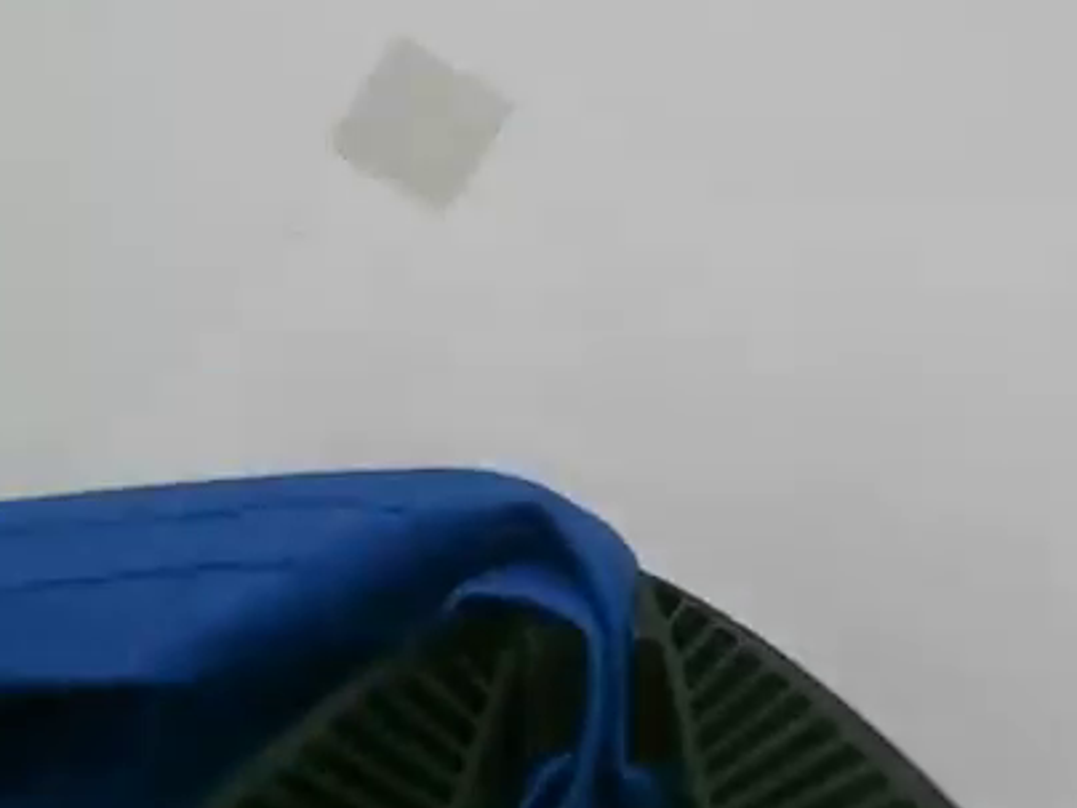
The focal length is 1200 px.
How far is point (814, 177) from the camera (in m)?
0.581
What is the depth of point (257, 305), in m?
0.541
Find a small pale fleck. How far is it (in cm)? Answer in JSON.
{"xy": [419, 126], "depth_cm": 54.1}
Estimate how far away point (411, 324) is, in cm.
55.7
